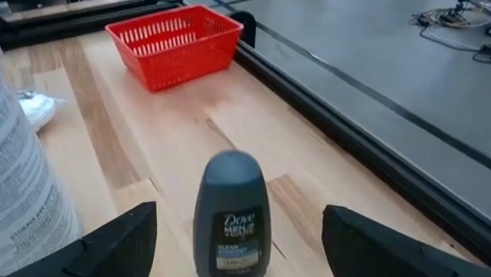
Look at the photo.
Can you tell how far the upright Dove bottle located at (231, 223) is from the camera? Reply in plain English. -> From the lens, the upright Dove bottle located at (231, 223) is about 6.2 inches away.
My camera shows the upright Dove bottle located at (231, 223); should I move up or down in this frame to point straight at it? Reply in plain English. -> In image space, the end effector points at the upright Dove bottle located at (231, 223) after moving down.
